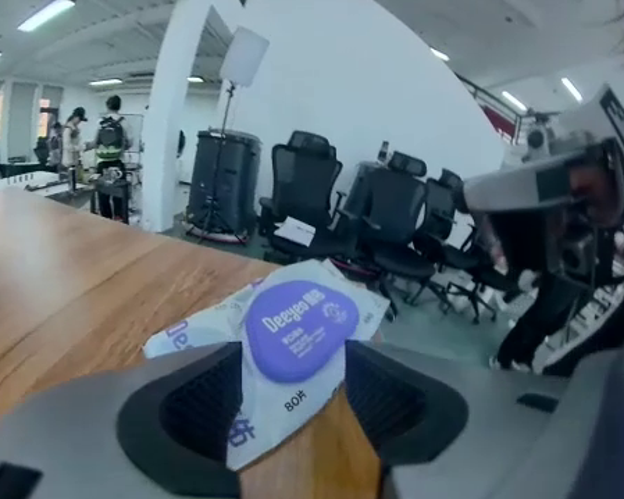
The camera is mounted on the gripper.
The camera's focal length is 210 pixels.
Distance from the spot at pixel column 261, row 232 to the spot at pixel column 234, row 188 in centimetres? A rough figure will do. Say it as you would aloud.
Seventy-two centimetres
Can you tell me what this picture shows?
A gripper's two jaws are positioned around a white and purple packet marked "Deeyeo" on a wooden table, with black office chairs, a white pillar and a few people in the room behind.
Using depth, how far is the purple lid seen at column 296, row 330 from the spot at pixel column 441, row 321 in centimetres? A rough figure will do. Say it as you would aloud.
Two hundred three centimetres
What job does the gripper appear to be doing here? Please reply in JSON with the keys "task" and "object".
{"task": "gripping or handling a packet at a wooden table", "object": "white and purple packet"}
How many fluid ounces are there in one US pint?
16 fluid ounces
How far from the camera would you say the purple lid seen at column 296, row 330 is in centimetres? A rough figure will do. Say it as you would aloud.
Sixteen centimetres
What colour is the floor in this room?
The floor is a greyish green.
